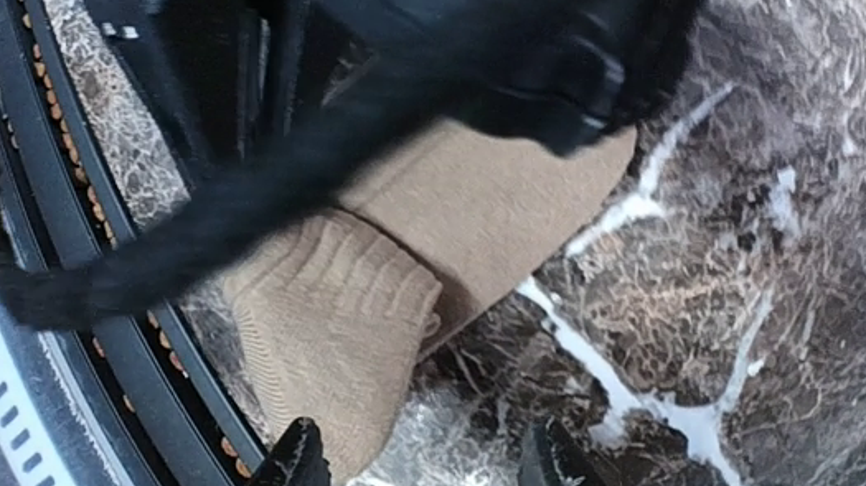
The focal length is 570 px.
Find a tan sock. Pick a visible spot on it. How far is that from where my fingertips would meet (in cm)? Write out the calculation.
Where the fingertips would meet: pixel (422, 470), depth ≈ 9.4 cm
Tan sock: pixel (330, 300), depth ≈ 13.6 cm
Forward = object depth − fingertip depth = 13.6 − 9.4 = 4.2 cm
Right of the fingertips ≈ -2.2 cm
Down from the fingertips ≈ -2.3 cm
Total distance = √(forward² + right² + down²) = √(4.2² + (-2.2)² + (-2.3)²) = 5.3 cm
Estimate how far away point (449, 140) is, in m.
0.160
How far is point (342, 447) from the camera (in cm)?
11.8
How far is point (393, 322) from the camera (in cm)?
13.3
